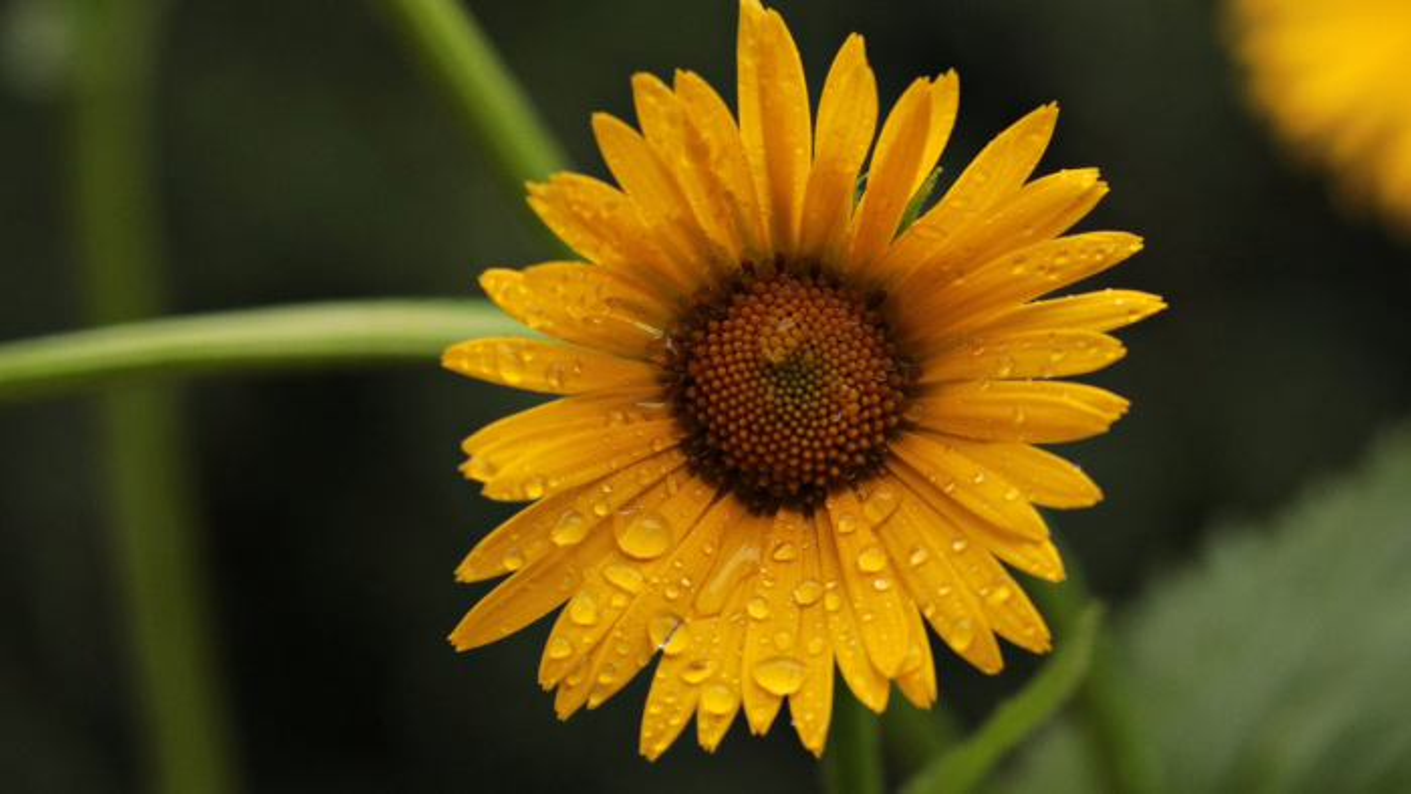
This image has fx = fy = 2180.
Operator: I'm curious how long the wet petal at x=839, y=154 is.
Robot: The longest visible dimension of the wet petal at x=839, y=154 is 0.7 in.
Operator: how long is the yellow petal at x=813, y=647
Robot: The estimated length of the yellow petal at x=813, y=647 is 0.7 in.
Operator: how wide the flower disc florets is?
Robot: The breadth of the flower disc florets is about 0.8 in.
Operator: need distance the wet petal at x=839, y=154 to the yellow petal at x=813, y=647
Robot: The straight-line distance between the wet petal at x=839, y=154 and the yellow petal at x=813, y=647 is 1.5 in.
